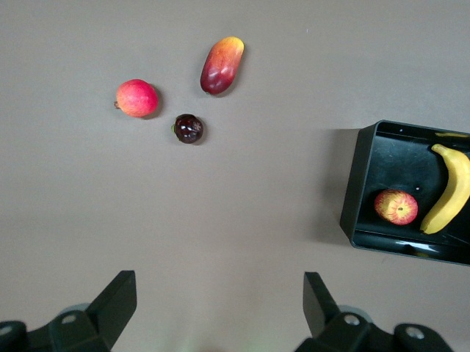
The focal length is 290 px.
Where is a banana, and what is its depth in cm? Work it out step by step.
Position in the image: (456, 194)
Edge pixels: (442, 228), (453, 150)
Apparent span = √((453 − 442)² + (228 − 150)²) = 79 px
Physical span ≈ 16.4 cm
Depth = focal length × physical span ÷ apparent span = 290 × 16.4 ÷ 79 = 60.2 cm
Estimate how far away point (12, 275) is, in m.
0.685
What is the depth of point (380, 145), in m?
0.608
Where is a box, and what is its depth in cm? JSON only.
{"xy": [393, 155], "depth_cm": 61.0}
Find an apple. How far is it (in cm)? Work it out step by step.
Position in the image: (395, 205)
Edge pixels: (389, 220), (403, 191)
Apparent span = √((403 − 389)² + (220 − 191)²) = 32 px
Physical span ≈ 6.4 cm
Depth = focal length × physical span ÷ apparent span = 290 × 6.4 ÷ 32 = 58.0 cm
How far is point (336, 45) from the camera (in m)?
0.585
